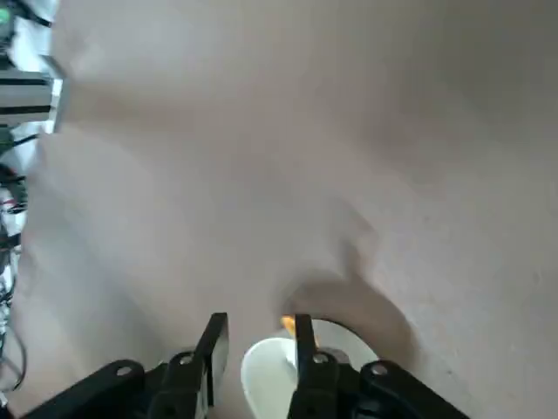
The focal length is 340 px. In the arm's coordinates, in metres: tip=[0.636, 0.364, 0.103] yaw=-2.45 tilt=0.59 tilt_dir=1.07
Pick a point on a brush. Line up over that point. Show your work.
Brush: pixel (287, 325)
Where the gripper would land: (345, 248)
Gap right in the image ~ -0.030 m
Gap up in the image ~ -0.057 m
Image right, in the arm's axes = (cos(yaw), sin(yaw)) = (cos(-2.45), sin(-2.45)) = (-0.770, -0.638)
Image up, in the arm's axes = (-sin(yaw), cos(yaw)) = (0.638, -0.770)
Move = gap right * image right + gap up * image up = -0.030 * (-0.770, -0.638) + (-0.057) * (0.638, -0.770) = (-0.013, 0.063) m
New position = tip + move = (0.636, 0.364) + (-0.013, 0.063) = (0.623, 0.427) m
Distance to move = sqrt((-0.013)**2 + 0.063**2) = 0.064 m
Already lined up (within 0.02 m)? 0.064 >= 0.02, so no
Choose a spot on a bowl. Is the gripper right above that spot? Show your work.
Bowl: pixel (267, 372)
Where the gripper would land: (345, 248)
Gap right in the image ~ -0.052 m
Gap up in the image ~ -0.115 m
Image right, in the arm's axes = (cos(yaw), sin(yaw)) = (cos(-2.45), sin(-2.45)) = (-0.770, -0.638)
Image up, in the arm's axes = (-sin(yaw), cos(yaw)) = (0.638, -0.770)
Move = gap right * image right + gap up * image up = -0.052 * (-0.770, -0.638) + (-0.115) * (0.638, -0.770) = (-0.033, 0.122) m
New position = tip + move = (0.636, 0.364) + (-0.033, 0.122) = (0.603, 0.486) m
Distance to move = sqrt((-0.033)**2 + 0.122**2) = 0.126 m
Lined up (within 0.02 m)? 0.126 >= 0.02, so no
